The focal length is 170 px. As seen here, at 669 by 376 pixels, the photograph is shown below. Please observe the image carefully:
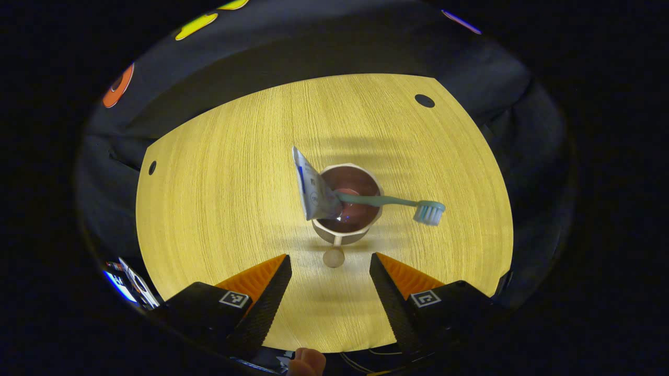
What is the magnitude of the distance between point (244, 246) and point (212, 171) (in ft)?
0.70

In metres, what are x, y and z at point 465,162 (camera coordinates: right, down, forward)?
(0.329, -0.082, 0.312)

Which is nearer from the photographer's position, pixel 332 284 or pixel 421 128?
pixel 332 284

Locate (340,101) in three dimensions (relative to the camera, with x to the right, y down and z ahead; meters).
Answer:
(0.018, -0.247, 0.349)

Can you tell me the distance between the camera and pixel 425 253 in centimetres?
26.5

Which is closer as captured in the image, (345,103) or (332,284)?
(332,284)

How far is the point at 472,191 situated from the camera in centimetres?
29.4

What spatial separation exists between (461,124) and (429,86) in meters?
0.17

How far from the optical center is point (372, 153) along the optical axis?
322 mm

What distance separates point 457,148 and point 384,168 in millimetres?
224

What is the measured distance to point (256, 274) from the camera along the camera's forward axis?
101 millimetres

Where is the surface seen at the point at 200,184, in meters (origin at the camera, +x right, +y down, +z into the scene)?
(-0.323, -0.020, 0.315)

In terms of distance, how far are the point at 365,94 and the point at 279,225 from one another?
1.298ft

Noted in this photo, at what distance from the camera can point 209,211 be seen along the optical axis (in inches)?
11.78

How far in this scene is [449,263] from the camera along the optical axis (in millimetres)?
254

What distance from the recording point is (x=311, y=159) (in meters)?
0.32

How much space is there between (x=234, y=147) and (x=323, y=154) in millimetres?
212

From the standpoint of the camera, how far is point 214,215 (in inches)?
11.69

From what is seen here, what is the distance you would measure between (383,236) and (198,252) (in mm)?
418

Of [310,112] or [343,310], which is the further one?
[310,112]

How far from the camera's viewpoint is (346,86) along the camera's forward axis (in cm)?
35.5
